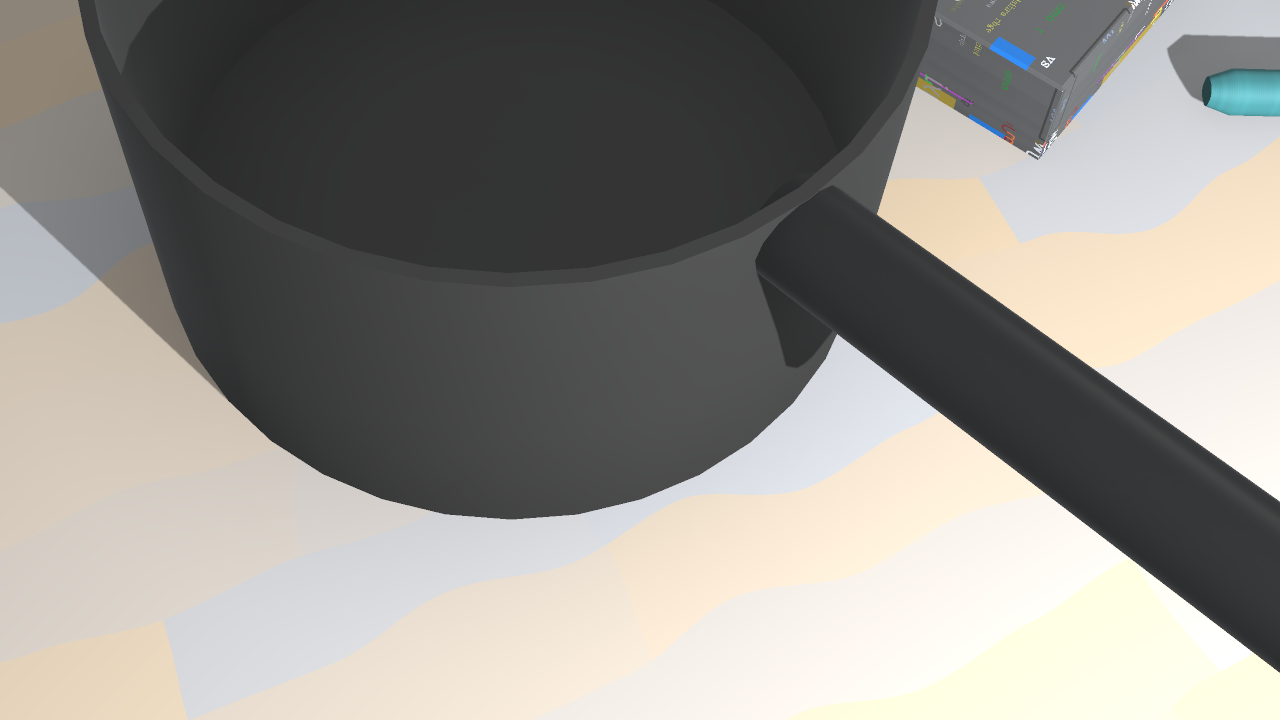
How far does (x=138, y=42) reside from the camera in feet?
1.410

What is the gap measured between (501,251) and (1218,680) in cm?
18.5

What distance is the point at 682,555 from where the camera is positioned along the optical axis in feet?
1.415

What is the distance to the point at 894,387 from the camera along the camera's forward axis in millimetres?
456

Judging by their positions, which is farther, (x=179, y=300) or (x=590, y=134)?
(x=590, y=134)

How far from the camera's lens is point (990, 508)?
0.441 meters

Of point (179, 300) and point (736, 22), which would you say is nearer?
point (179, 300)

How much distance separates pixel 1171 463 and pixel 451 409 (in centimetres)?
14.1

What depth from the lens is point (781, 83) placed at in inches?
19.51

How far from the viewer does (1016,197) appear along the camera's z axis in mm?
486

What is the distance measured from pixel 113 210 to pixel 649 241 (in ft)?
0.414

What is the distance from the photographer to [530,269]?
46.3 cm

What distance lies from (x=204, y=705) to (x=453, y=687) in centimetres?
5.1

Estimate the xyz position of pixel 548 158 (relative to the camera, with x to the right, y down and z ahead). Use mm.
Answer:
(-22, -48, 480)

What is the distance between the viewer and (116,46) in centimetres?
40.7

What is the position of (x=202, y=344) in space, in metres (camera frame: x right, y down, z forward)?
(-0.095, -0.003, 0.435)

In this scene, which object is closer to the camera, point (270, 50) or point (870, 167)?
point (870, 167)

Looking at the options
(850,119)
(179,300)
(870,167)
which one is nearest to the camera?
(870,167)

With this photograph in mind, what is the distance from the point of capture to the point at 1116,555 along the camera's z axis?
436mm

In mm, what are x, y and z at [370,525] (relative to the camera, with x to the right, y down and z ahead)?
(-58, 36, 431)

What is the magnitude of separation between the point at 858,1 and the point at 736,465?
108mm

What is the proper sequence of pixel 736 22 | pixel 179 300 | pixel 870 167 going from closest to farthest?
1. pixel 870 167
2. pixel 179 300
3. pixel 736 22

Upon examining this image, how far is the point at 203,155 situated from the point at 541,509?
124mm
